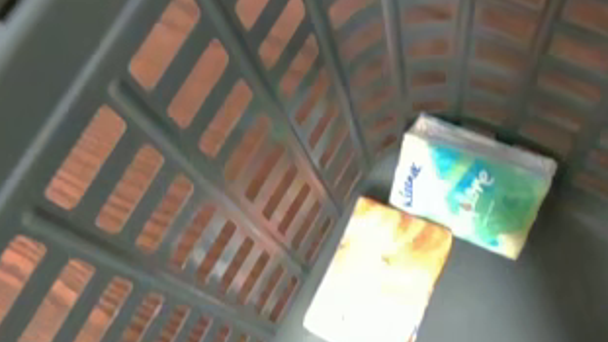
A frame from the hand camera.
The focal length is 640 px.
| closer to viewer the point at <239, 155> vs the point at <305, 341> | point at <239, 155> |
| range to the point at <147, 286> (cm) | 20.5 |
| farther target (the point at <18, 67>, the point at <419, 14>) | point at <419, 14> |
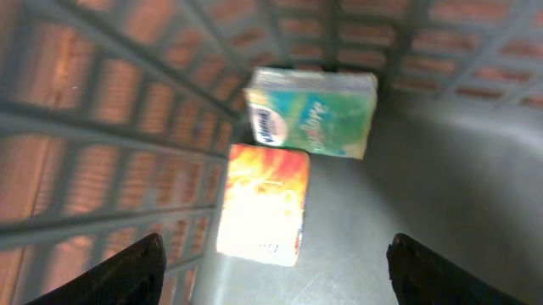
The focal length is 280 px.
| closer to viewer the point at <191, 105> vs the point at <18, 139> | point at <18, 139> |
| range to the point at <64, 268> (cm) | 10.0 |
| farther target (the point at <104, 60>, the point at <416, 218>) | point at <416, 218> |
